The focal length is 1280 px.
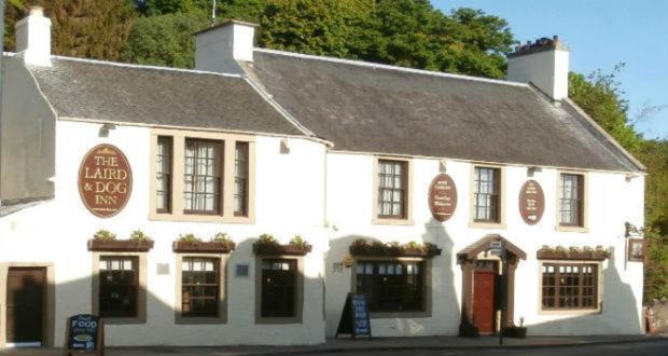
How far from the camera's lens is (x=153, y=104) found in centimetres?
3091

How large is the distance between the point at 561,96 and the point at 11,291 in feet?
71.5

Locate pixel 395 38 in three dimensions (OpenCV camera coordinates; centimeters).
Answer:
(298, -671, 6141)

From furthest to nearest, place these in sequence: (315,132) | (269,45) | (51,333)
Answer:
(269,45)
(315,132)
(51,333)

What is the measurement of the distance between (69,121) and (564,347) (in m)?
14.3

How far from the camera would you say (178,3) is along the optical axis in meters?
71.9

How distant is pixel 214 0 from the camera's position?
6912cm

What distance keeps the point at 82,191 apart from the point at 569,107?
19.7 metres

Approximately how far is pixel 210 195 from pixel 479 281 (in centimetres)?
978

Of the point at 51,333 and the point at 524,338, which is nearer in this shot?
the point at 51,333

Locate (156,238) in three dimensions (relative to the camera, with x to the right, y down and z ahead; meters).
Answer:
(-4.13, 1.42, 29.77)

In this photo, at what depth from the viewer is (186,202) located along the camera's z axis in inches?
1207

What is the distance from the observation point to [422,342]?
33.2 m

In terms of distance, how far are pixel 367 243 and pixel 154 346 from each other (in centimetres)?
738

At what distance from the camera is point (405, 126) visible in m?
36.8

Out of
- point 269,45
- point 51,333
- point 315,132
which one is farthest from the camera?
point 269,45

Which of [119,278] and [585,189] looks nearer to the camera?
[119,278]

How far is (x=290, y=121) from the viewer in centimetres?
3253

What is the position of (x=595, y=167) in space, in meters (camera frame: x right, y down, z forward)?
(8.06, -0.32, 39.38)

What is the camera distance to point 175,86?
32531 mm

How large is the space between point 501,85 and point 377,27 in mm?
21235

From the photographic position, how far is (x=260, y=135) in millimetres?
31297

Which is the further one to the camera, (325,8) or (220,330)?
(325,8)
